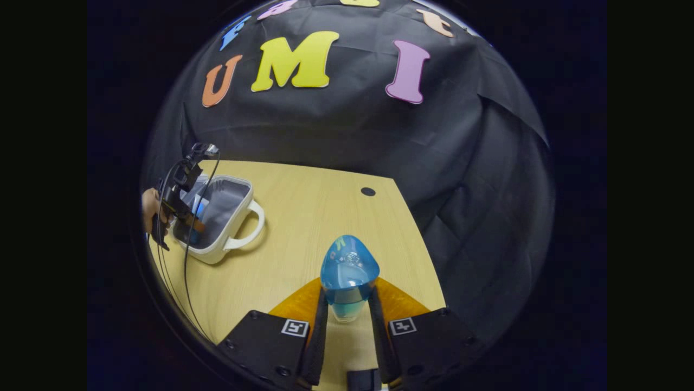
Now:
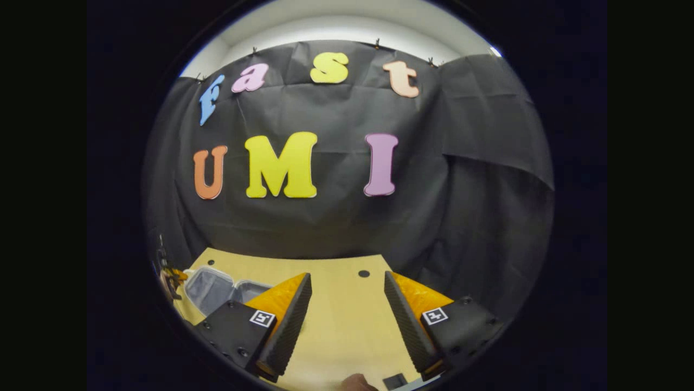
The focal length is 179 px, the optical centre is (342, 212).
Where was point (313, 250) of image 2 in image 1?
[313, 155]
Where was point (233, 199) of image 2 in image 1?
[236, 97]
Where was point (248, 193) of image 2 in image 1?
[253, 88]
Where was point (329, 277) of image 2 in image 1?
[324, 185]
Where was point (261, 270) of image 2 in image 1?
[247, 172]
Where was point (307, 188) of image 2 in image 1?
[319, 76]
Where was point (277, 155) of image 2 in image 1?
[292, 49]
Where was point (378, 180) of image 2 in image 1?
[403, 83]
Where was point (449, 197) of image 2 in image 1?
[482, 133]
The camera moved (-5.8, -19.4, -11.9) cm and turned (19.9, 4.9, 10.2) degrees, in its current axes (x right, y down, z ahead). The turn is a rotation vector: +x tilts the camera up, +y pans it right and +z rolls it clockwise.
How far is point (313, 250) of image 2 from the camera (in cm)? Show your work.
Match in image 1: (313, 155)
Lens distortion: too large to triangulate
Depth by eye ≈ 82.8 cm
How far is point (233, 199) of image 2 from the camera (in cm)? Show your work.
Match in image 1: (236, 97)
Lens distortion: too large to triangulate
Depth by eye ≈ 69.4 cm
